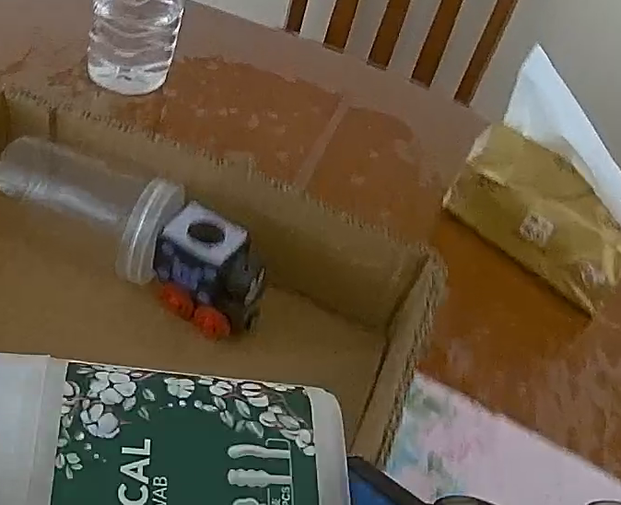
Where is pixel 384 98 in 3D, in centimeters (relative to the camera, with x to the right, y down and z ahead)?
(6.5, -12.8, 56.2)

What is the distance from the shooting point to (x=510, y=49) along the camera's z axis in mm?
1162

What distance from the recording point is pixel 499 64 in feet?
3.889

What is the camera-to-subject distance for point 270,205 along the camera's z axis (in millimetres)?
334

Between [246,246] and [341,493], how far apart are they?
196mm

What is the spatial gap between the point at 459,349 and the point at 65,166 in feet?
0.788

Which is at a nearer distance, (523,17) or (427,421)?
(427,421)

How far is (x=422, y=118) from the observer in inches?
21.89

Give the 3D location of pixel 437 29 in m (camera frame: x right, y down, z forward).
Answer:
(0.228, -0.378, 1.123)

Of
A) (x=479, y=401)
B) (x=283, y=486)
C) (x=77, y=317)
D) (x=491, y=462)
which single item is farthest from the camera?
(x=479, y=401)

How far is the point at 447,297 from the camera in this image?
420 millimetres

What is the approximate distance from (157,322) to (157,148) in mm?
86

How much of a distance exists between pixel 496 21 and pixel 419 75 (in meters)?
0.176

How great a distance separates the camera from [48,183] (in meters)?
0.318

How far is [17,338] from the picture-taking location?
297 millimetres

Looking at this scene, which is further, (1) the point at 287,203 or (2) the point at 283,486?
(1) the point at 287,203

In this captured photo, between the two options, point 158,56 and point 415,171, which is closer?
point 158,56

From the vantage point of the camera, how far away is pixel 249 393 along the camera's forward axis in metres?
0.134

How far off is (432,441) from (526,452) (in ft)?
0.193

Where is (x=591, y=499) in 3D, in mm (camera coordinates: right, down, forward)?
(162, 130, 343)

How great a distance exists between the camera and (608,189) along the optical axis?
38.7 centimetres

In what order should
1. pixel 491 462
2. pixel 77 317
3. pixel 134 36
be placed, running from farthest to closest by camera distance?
pixel 134 36 → pixel 491 462 → pixel 77 317

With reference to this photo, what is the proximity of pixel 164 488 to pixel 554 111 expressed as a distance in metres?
0.369
